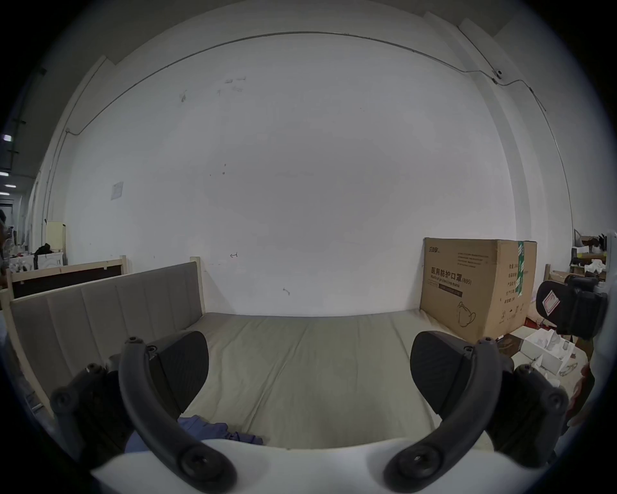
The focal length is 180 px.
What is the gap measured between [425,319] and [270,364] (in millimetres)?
907

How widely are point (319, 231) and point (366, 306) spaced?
56.7 centimetres

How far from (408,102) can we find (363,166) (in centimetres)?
79.4

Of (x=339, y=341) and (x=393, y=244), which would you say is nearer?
(x=339, y=341)

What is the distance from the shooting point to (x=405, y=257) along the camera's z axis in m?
1.090

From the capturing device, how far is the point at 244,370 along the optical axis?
553 millimetres

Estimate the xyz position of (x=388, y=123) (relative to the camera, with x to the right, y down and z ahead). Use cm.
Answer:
(57.0, -89.1, 103.5)

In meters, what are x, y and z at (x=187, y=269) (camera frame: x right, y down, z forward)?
(-0.725, 0.132, 0.935)

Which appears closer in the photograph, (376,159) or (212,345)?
(212,345)

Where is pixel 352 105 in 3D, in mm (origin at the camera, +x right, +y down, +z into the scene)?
(315, -1020, 1033)

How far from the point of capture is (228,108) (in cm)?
104.0

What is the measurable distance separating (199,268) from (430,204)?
162.8cm

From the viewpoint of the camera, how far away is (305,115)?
3.421 feet

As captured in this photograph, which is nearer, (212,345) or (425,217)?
(212,345)

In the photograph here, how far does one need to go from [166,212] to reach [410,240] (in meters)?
1.739

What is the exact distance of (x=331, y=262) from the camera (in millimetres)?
1090

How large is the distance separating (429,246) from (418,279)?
24.0cm

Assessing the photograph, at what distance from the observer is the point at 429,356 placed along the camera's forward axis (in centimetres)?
6.3

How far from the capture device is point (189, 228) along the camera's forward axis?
1.081 meters

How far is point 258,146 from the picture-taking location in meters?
1.056

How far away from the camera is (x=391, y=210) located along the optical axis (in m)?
1.075
